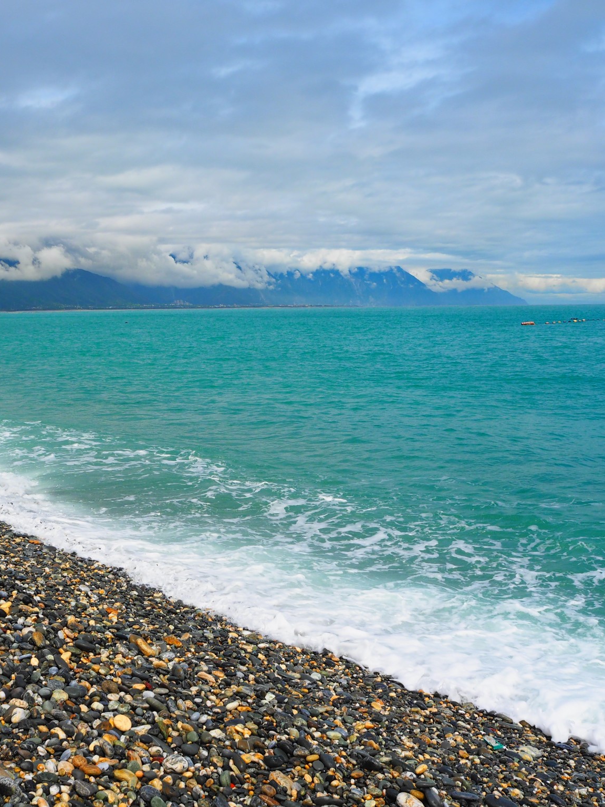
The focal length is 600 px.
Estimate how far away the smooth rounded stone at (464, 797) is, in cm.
648.8
